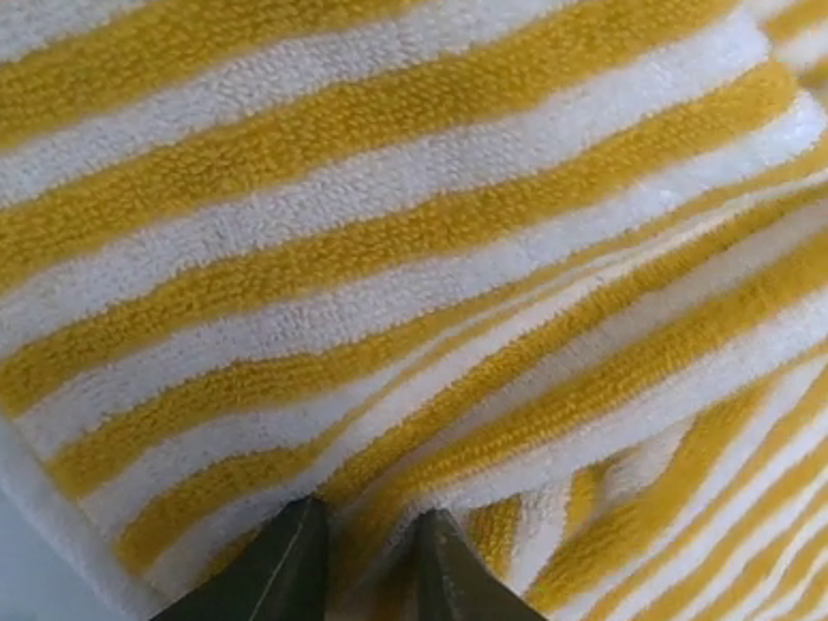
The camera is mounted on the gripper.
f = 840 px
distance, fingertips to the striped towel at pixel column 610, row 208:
0.066 m
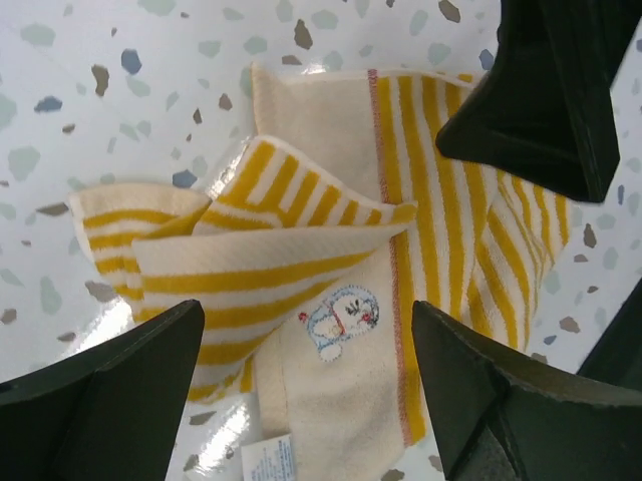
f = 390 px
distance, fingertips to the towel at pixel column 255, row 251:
0.039 m
